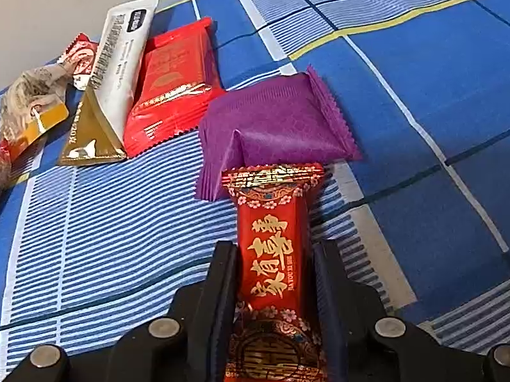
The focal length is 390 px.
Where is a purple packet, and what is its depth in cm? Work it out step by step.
Location: (284, 119)
Endpoints: (202, 150), (339, 110)
Size in pixels = √((339 − 202)² + (150 − 110)²) = 143 px
True size ≈ 5.6 cm
Depth = focal length × true size / size in pixels = 390 × 5.6 / 143 = 15.3 cm
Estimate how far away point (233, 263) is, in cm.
10.7
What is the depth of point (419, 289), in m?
0.110
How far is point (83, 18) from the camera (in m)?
0.373
